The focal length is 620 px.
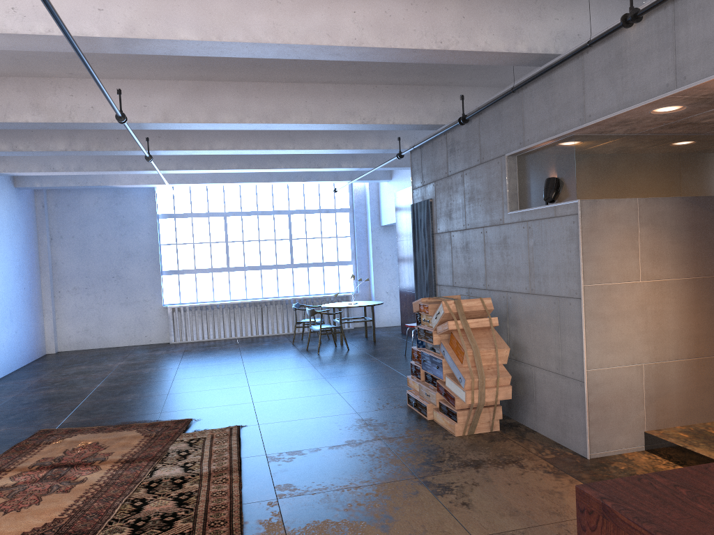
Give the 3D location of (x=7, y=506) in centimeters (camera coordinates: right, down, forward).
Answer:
(-283, 170, 465)

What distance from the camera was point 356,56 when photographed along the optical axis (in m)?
5.24

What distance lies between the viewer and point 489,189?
21.8 feet

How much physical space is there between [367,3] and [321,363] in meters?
6.58

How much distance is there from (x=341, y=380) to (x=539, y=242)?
4248mm

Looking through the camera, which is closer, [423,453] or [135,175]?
[423,453]

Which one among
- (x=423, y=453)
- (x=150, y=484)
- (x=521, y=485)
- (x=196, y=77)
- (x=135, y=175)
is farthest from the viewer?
(x=135, y=175)

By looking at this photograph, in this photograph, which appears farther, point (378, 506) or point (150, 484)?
point (150, 484)

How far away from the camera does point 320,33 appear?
193 inches

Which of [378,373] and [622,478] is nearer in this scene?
[622,478]

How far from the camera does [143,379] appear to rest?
9.82 meters

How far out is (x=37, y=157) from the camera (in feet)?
34.0

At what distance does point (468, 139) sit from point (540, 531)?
456cm

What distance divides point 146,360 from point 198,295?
10.1 feet

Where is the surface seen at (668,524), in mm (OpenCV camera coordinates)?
(817, 698, 1769)

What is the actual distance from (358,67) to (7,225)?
26.6 feet

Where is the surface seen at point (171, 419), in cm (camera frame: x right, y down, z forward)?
(-246, 161, 718)

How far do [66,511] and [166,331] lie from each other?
404 inches

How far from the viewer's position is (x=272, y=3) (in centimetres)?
480

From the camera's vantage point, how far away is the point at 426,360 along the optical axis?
671 cm

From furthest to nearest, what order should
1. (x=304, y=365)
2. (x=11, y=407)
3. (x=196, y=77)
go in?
(x=304, y=365) → (x=11, y=407) → (x=196, y=77)

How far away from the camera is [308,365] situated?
10.3 meters

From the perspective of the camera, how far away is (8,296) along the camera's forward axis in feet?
37.0
